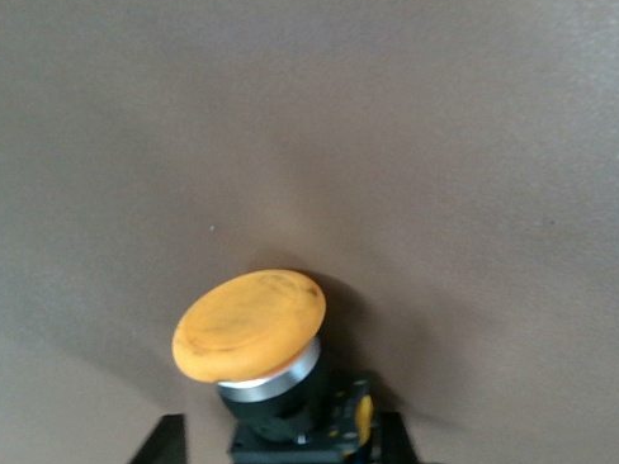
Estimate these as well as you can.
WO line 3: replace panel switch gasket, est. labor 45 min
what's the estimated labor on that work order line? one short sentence The estimated labor is 45 min.
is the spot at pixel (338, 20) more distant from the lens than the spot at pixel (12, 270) Nope
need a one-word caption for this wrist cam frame Button
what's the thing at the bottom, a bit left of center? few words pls a mushroom-head push button
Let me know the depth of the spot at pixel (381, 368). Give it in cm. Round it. ~14 centimeters
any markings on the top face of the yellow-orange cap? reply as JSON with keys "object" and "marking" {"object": "yellow-orange cap", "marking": "dark smudges and scuffs"}
